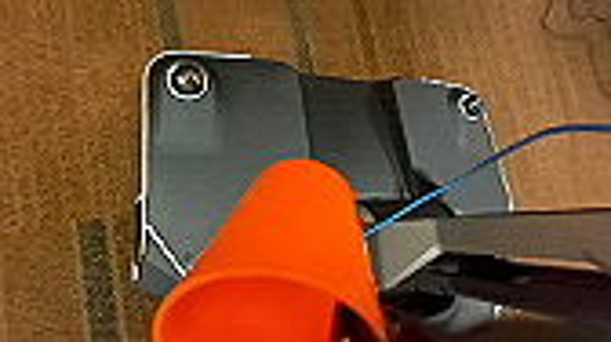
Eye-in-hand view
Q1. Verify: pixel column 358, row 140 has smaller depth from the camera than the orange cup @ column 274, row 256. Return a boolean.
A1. False

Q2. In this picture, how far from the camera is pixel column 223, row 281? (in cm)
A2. It's roughly 12.0 centimetres from the lens.

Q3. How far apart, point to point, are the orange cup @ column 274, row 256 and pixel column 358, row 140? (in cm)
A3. approx 48.0 centimetres

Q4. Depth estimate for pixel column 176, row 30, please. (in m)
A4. It's about 0.761 metres away.

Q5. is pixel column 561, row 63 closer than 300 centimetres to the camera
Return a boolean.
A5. True

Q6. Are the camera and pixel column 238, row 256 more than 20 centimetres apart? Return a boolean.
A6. False

